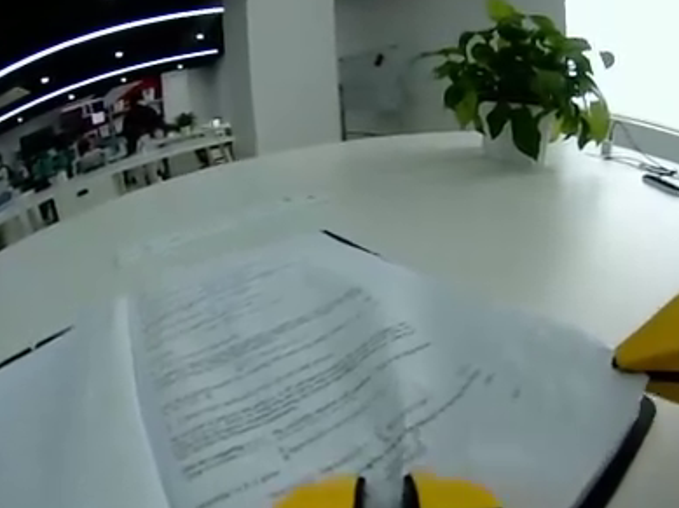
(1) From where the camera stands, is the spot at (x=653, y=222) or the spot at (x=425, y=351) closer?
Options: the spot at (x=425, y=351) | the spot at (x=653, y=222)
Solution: the spot at (x=425, y=351)
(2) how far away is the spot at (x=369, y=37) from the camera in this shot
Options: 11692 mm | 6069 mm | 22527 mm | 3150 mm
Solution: 3150 mm
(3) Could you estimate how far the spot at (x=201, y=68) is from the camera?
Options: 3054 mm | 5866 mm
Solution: 5866 mm
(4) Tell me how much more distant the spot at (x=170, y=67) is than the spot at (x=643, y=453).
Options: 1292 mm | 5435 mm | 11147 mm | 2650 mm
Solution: 5435 mm
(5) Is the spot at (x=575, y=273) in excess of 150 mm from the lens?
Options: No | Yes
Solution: Yes
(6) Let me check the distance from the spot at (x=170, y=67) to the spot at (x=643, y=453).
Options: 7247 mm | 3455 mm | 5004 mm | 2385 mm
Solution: 7247 mm
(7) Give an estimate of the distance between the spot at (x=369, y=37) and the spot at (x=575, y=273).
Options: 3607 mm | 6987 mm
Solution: 3607 mm
